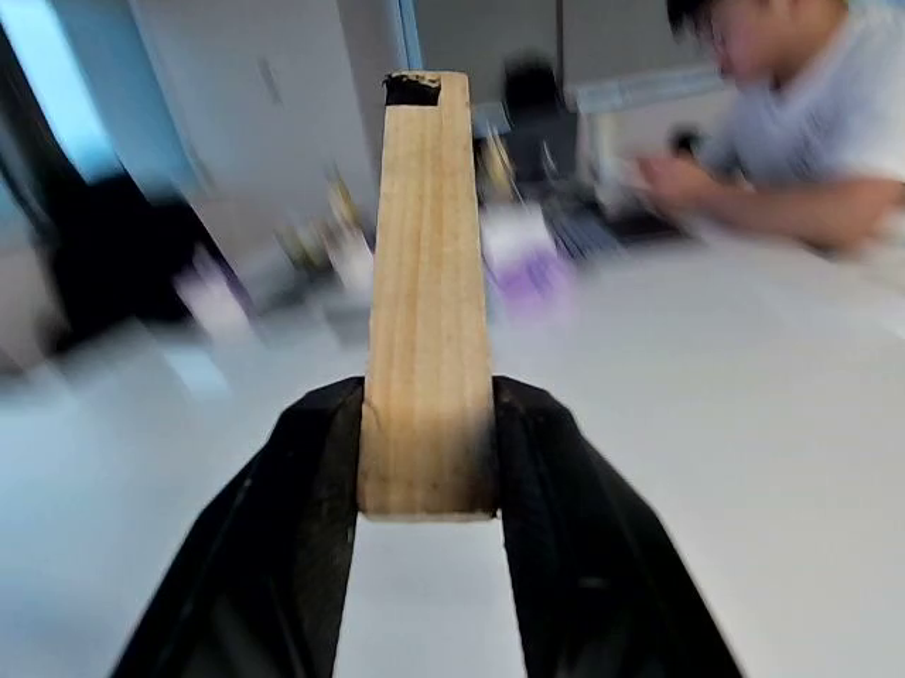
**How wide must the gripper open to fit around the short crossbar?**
2.8 centimeters.

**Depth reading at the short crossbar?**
11.4 centimeters.

